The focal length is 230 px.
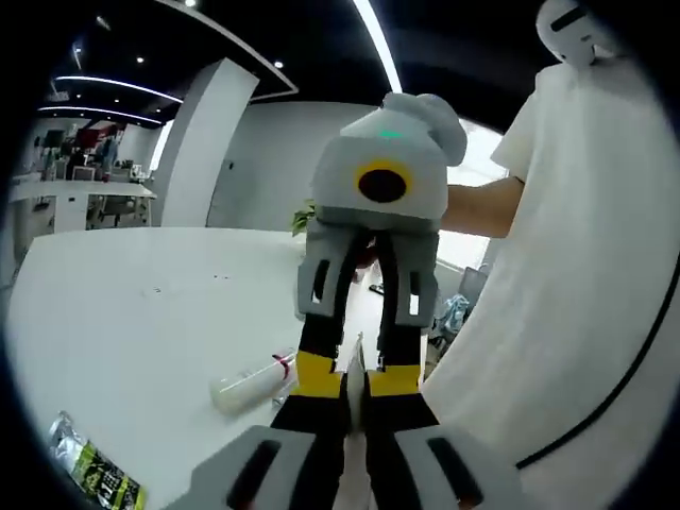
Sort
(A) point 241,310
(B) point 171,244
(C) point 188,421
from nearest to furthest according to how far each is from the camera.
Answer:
(C) point 188,421
(A) point 241,310
(B) point 171,244

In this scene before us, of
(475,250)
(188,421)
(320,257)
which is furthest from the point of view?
(475,250)

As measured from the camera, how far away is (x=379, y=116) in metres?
0.097

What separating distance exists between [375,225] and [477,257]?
2479 millimetres

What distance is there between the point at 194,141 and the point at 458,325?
3128mm

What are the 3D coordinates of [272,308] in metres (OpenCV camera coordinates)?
(-0.194, 0.098, 0.532)

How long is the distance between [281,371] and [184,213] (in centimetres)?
274.7

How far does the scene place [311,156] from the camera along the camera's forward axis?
8.507 ft

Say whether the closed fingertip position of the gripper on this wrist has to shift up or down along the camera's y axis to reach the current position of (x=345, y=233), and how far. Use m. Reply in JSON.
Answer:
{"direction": "up", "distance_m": 0.073}

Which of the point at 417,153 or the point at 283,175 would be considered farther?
the point at 283,175

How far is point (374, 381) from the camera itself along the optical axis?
0.096 metres

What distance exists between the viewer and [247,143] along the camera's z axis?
283.6 cm

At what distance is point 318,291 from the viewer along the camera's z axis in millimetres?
131

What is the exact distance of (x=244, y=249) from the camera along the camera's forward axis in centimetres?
90.5

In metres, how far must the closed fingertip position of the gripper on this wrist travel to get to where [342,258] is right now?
0.058

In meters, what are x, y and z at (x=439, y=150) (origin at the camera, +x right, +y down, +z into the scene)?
(0.044, -0.059, 0.094)

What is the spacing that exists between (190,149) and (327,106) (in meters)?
1.848

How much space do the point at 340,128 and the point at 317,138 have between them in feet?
1.101

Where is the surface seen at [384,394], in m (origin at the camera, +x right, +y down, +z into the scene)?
(0.014, 0.052, 0.083)

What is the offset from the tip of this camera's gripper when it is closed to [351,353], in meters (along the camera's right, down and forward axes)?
(0.004, 0.132, 0.343)

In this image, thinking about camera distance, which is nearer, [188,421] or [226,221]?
[188,421]

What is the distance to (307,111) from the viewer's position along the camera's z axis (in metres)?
2.539

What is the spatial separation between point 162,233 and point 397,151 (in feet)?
3.333

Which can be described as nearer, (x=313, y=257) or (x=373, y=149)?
(x=373, y=149)

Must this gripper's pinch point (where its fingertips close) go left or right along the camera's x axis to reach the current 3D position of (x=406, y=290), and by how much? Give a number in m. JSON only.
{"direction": "right", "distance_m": 0.036}

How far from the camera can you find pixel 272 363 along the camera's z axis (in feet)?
1.001

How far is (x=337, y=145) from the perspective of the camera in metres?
0.092
